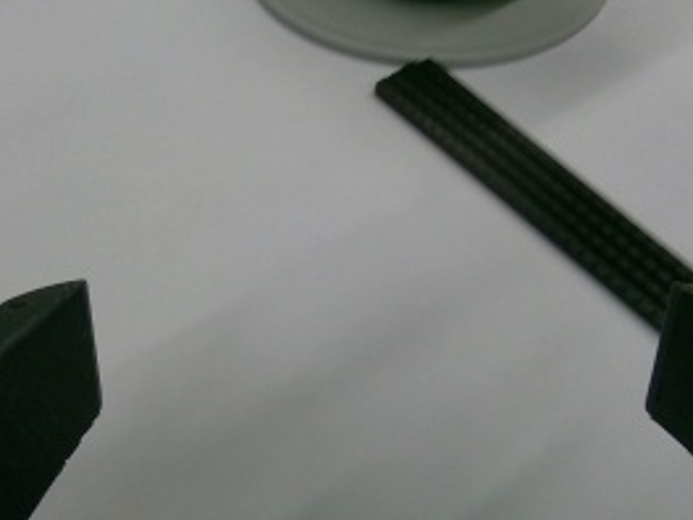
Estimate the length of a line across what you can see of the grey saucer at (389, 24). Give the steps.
Physical span ≈ 13.3 cm
Edges: (266, 6), (602, 6)
Apparent span = 602 - 266 = 336 px
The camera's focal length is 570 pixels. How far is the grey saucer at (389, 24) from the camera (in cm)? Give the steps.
Distance from the camera = focal length · physical span / apparent span = 570 · 13.3 / 336 = 22.6 cm
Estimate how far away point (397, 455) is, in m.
0.139
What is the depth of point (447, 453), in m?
0.139
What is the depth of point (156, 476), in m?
0.138
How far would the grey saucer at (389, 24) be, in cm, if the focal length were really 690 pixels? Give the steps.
Distance from the camera = focal length · physical span / apparent span = 690 · 13.3 / 336 = 27.3 cm
